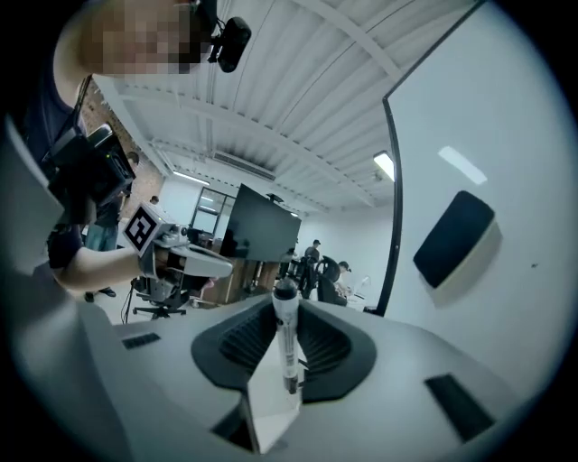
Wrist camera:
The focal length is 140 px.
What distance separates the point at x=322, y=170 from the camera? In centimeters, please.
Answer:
239.8 centimeters.
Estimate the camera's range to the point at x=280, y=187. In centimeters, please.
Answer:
Approximately 387.1 centimeters.
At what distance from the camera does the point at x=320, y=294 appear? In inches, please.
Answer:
About 43.5 inches from the camera.
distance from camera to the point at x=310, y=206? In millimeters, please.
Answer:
It's 4366 millimeters away.
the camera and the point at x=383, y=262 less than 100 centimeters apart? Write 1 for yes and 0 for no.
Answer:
0
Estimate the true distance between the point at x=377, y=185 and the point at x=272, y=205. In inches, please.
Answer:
Around 96.8 inches.
